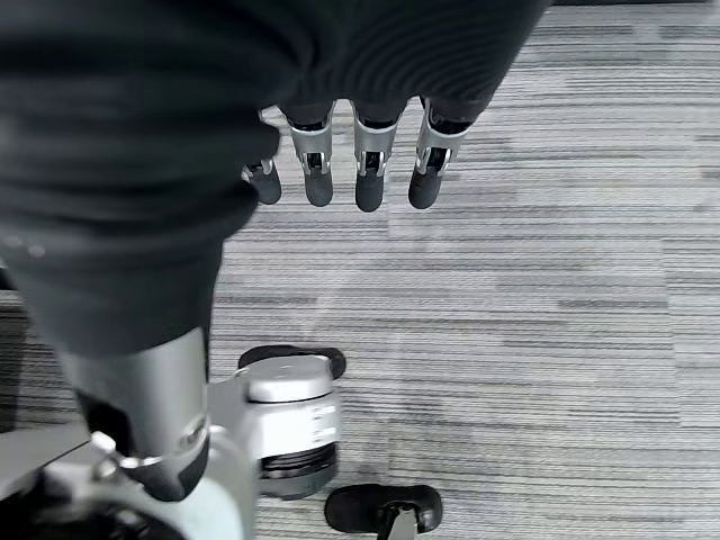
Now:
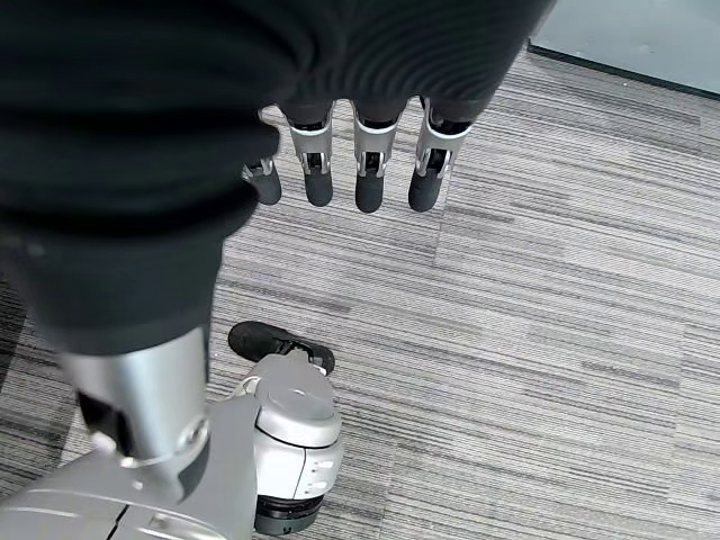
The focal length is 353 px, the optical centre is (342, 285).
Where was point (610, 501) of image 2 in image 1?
[618, 436]
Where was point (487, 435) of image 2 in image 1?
[476, 394]
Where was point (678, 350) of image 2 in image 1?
[659, 268]
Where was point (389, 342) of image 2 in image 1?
[360, 323]
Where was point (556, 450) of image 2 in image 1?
[549, 395]
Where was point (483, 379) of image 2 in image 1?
[460, 339]
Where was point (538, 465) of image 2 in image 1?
[533, 413]
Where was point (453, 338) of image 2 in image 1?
[423, 305]
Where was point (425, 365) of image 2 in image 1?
[400, 337]
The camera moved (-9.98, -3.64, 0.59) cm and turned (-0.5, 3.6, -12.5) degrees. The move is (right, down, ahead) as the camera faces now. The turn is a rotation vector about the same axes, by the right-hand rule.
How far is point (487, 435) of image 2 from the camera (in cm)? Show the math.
In image 1: (476, 394)
Lens distortion: small
Without the rotation = (476, 394) rotated by (0.5, -3.6, 12.5) degrees = (425, 412)
Disparity in x = 425 - 487 = -62 px
Pixels from centre = 425 - 342 = 83 px
Depth = (focal length * move right - pixels from centre * move ahead) / disparity = (353 * (-9.98) - 83 * 0.59) / (-62) = (-3522.94 - 48.97) / (-62) = -3571.91 / (-62) = 57.6 cm
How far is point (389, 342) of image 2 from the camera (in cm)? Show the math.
In image 1: (360, 323)
Lens distortion: small
Without the rotation = (360, 323) rotated by (0.5, -3.6, 12.5) degrees = (330, 320)
Disparity in x = 330 - 389 = -59 px
Pixels from centre = 330 - 342 = -12 px
Depth = (focal length * move right - pixels from centre * move ahead) / disparity = (353 * (-9.98) - (-12) * 0.59) / (-59) = (-3522.94 - (-7.08)) / (-59) = -3515.86 / (-59) = 59.6 cm
